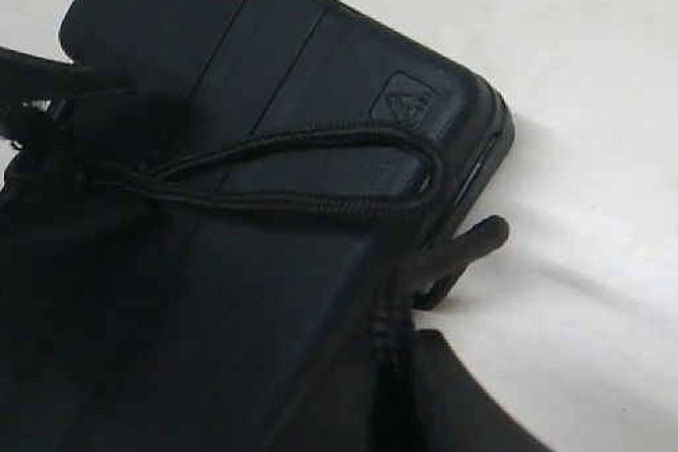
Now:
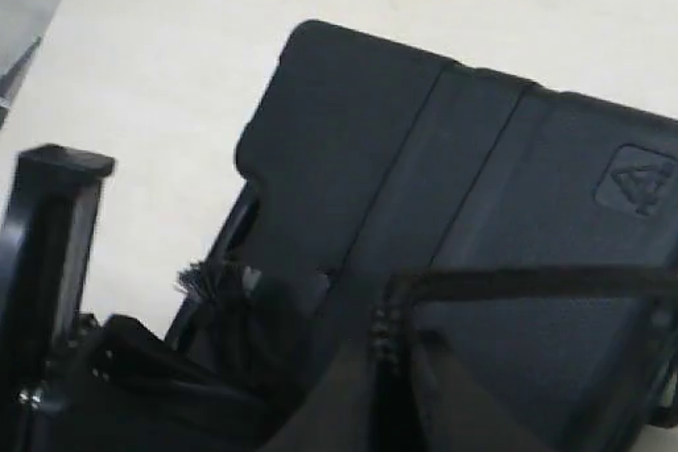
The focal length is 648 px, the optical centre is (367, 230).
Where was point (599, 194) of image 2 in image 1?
[372, 112]
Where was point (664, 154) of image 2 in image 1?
[425, 84]
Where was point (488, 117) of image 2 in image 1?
[295, 29]
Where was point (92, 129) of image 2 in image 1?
out of view
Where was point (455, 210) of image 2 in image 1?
[257, 112]
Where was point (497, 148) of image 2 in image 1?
[299, 59]
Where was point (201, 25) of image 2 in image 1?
out of view
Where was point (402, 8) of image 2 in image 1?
out of view
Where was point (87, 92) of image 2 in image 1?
out of view
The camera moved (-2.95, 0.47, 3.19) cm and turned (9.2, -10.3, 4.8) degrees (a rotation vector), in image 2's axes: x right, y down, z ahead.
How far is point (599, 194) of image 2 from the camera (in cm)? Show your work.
Same point in image 1: (372, 112)
Lens distortion: small
Without the rotation = (372, 112) rotated by (-9.2, 10.3, -4.8) degrees = (483, 212)
Shift in x = 483 - 599 = -116 px
Pixels from centre = 483 - 367 = 116 px
Depth = (focal length * move right - pixels from centre * move ahead) / shift = (648 * (-2.95) - 116 * 3.19) / (-116) = (-1911.6 - 370.04) / (-116) = -2281.64 / (-116) = 19.7 cm
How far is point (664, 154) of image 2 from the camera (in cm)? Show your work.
Same point in image 1: (425, 84)
Lens distortion: small
Without the rotation = (425, 84) rotated by (-9.2, 10.3, -4.8) degrees = (535, 178)
Shift in x = 535 - 664 = -129 px
Pixels from centre = 535 - 367 = 168 px
Depth = (focal length * move right - pixels from centre * move ahead) / shift = (648 * (-2.95) - 168 * 3.19) / (-129) = (-1911.6 - 535.92) / (-129) = -2447.52 / (-129) = 19.0 cm
